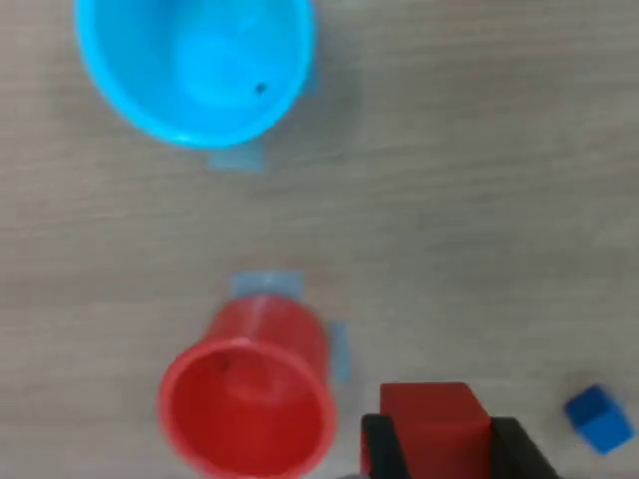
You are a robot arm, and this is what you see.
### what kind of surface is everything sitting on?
it's a flat greyish-brown surface with a wood-grain look.

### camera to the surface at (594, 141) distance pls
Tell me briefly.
Maybe 32.7 centimetres.

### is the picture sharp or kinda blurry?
kinda blurry

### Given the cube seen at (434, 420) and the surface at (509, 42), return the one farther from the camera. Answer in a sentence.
The surface at (509, 42) sits farther back.

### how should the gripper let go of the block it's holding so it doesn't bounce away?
lower it first, then open gently

